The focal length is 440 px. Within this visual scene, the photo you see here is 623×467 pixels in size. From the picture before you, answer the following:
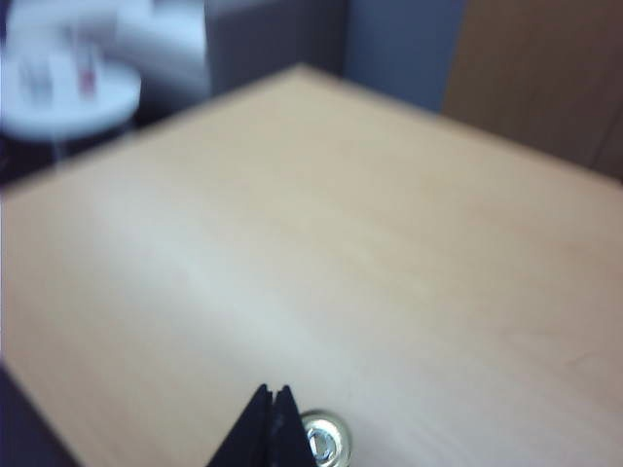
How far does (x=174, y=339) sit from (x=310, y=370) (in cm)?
15.5

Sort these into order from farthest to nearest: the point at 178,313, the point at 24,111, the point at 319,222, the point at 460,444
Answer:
the point at 24,111 → the point at 319,222 → the point at 178,313 → the point at 460,444

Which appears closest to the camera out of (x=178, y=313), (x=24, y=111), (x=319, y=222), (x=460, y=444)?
(x=460, y=444)

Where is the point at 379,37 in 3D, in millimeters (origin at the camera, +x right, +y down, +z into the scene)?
(306, -961, 2192)

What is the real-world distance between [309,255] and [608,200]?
51.5 cm

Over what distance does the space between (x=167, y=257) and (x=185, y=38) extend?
1668mm

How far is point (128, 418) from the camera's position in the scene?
0.421 metres

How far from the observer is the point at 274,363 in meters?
0.473

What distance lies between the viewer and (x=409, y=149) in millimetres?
848

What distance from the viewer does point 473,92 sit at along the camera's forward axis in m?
1.558

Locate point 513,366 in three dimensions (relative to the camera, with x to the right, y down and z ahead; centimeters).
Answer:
(21.2, 14.5, 48.0)

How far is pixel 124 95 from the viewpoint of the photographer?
183.2cm

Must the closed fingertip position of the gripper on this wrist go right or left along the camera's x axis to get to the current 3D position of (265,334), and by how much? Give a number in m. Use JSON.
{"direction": "left", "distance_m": 0.050}

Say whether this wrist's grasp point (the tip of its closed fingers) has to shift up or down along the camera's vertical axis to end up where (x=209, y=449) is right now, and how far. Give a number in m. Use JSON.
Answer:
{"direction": "down", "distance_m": 0.159}

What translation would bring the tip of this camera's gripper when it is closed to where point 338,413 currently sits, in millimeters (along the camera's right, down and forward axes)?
(30, 140, 336)

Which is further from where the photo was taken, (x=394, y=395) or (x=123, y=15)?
(x=123, y=15)

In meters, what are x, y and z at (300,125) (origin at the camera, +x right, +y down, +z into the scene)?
(-0.035, -0.222, 0.916)

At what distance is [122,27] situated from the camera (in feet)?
7.210

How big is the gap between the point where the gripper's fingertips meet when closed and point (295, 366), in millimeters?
391

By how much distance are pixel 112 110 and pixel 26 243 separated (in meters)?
1.283

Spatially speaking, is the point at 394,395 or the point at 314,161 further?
the point at 314,161

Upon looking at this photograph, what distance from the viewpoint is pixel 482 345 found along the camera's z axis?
19.68 inches

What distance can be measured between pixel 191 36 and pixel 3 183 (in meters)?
1.151

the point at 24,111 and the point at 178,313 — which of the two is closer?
the point at 178,313

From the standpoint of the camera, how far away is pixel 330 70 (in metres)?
2.341

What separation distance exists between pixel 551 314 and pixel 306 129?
0.562 metres

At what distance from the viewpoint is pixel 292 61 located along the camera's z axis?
210.6cm
